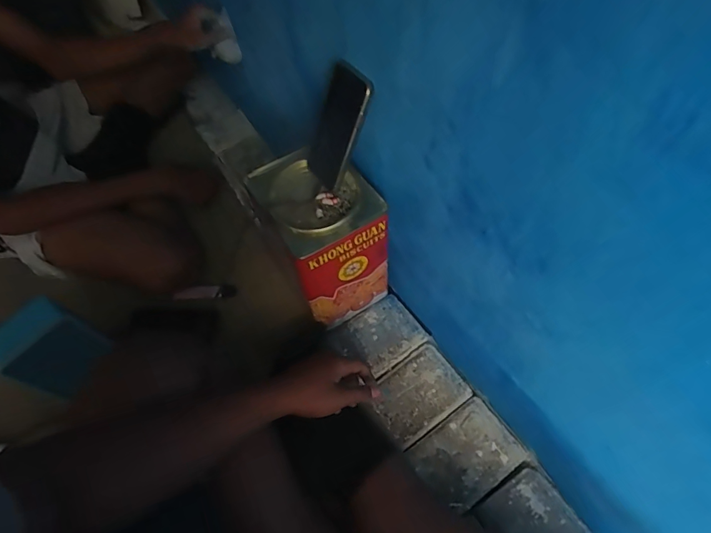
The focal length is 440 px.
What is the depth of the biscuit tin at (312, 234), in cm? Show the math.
Endpoints: (294, 151), (374, 303)
Real size ≈ 27.1 cm
Size in pixels = √((374 − 294)² + (303 − 151)²) = 172 px
Distance from the camera = focal length × real size / size in pixels = 440 × 27.1 / 172 = 69.3 cm
